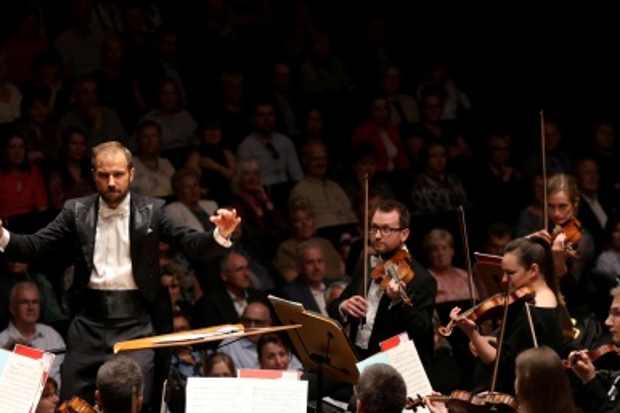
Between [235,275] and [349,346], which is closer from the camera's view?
[349,346]

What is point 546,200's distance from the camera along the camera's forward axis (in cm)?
1423

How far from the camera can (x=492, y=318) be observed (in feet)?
39.0

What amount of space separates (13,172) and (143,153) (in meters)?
1.25

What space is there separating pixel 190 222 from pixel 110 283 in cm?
466

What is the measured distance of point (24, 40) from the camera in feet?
61.4

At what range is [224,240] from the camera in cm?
1165

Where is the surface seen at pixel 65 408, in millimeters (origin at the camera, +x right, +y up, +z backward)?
(-876, -724, -9959)

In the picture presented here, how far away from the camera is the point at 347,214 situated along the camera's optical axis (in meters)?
18.3

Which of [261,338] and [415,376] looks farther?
[261,338]

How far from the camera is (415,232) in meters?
17.9

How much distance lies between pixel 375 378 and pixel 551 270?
9.27 feet

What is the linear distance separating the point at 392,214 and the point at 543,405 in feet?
11.2

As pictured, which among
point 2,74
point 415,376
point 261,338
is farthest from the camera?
point 2,74

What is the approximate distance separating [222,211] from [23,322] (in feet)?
10.8

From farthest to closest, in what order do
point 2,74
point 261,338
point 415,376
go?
point 2,74
point 261,338
point 415,376

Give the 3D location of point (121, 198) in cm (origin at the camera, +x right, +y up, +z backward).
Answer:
(-81, 3, -1192)

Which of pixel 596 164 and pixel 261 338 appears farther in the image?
pixel 596 164

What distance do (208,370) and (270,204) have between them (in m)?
3.79

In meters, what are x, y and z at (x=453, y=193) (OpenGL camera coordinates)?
(0.96, 0.09, -18.72)

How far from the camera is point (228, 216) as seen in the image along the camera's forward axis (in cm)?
1150

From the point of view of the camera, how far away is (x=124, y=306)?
1183cm

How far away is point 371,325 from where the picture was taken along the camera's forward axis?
13.1m
